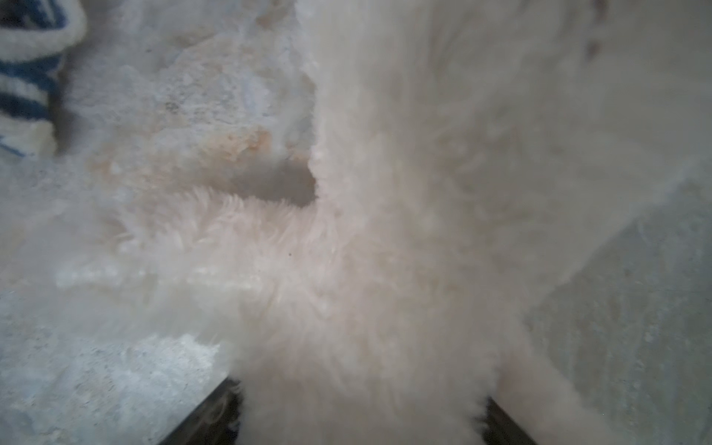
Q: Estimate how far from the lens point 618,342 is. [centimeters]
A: roughly 13.8 centimeters
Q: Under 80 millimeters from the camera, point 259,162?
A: no
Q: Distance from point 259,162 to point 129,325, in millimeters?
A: roughly 100 millimeters
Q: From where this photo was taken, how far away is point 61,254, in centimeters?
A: roughly 12.3 centimeters
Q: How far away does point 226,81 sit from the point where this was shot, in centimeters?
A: roughly 12.8 centimeters
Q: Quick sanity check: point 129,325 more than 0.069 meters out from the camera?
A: yes
